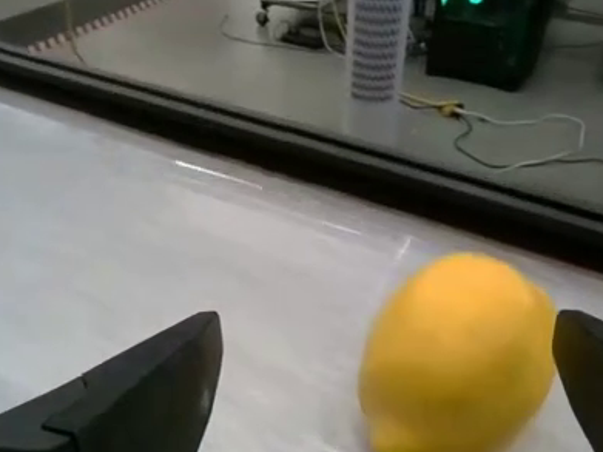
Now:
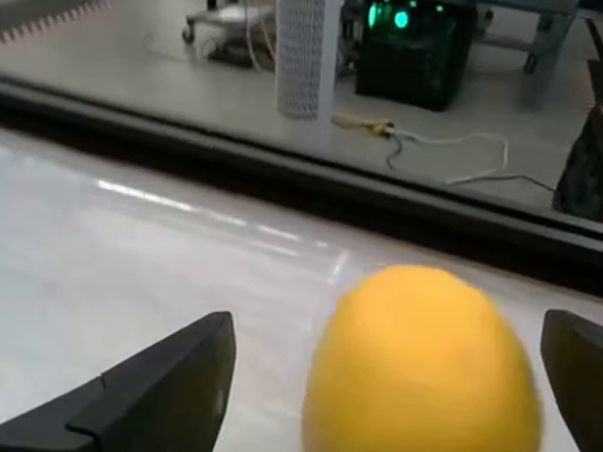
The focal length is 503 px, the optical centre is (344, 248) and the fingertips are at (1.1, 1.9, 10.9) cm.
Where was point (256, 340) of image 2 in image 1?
[327, 313]
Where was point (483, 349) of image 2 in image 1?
[516, 337]
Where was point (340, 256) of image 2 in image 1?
[404, 242]
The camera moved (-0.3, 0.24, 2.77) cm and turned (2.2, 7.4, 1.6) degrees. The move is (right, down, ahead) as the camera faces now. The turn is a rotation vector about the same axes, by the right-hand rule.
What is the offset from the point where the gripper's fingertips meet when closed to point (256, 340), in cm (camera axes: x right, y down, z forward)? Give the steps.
Match in image 1: (327, 313)
Lens distortion: small
Corrected for the turn = (327, 313) rotated by (-2.2, -7.4, -1.6) degrees = (263, 335)
Disparity in x = 263 − 256 = 7 px, too small to triangulate
Depth by eye ≈ 16.0 cm
Right of the camera = (x − centre x) × depth / focal length = (256 − 344) × 16.0 / 503 = -2.8 cm
Down from the camera = (y − centre y) × depth / focal length = (340 − 248) × 16.0 / 503 = 2.9 cm
Offset = (right, down, depth) − fingertips = (-2.8, 2.9, 16.0) − (1.1, 1.9, 10.9) = (-3.9, 1.0, 5.1) cm
Between the fingers? no
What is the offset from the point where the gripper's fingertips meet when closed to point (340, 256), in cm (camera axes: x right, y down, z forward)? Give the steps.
Match in image 1: (404, 242)
Lens distortion: small
Corrected for the turn = (404, 242) rotated by (-2.2, -7.4, -1.6) degrees = (339, 261)
Disparity in y = 261 − 256 = 5 px, too small to triangulate
Depth by eye ≈ 19.7 cm
Right of the camera = (x − centre x) × depth / focal length = (340 − 344) × 19.7 / 503 = -0.2 cm
Down from the camera = (y − centre y) × depth / focal length = (256 − 248) × 19.7 / 503 = 0.3 cm
Offset = (right, down, depth) − fingertips = (-0.2, 0.3, 19.7) − (1.1, 1.9, 10.9) = (-1.3, -1.6, 8.8) cm
Between the fingers? no
